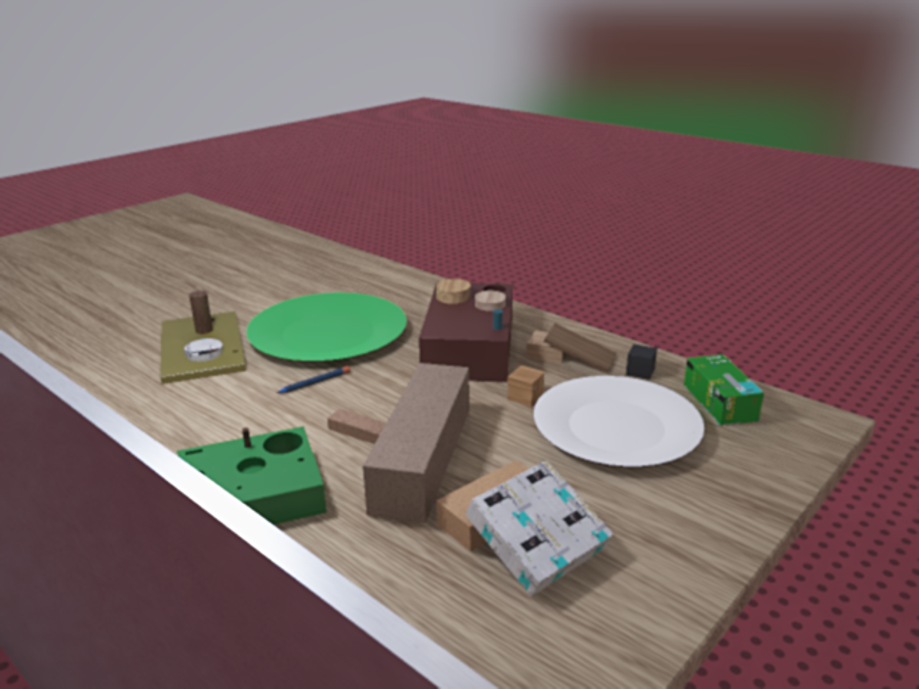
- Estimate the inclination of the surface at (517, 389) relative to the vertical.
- 0 deg.
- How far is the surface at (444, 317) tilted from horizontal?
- 0 deg.
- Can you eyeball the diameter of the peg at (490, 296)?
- 4 centimeters.
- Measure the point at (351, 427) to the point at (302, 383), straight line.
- 14 centimeters.
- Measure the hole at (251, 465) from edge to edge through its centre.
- 3 centimeters.
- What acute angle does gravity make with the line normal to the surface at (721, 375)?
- 0 deg.
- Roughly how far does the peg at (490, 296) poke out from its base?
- 1 centimeter.
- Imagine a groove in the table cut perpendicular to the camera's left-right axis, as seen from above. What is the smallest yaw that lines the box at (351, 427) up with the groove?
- 60 deg.
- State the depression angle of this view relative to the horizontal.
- 27 deg.
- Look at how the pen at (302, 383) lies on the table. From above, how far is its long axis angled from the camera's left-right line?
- 36 deg.
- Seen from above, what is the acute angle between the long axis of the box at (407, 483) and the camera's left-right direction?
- 78 deg.
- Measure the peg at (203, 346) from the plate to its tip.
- 1 centimeter.
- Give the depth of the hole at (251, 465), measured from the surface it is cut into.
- 1 centimeter.
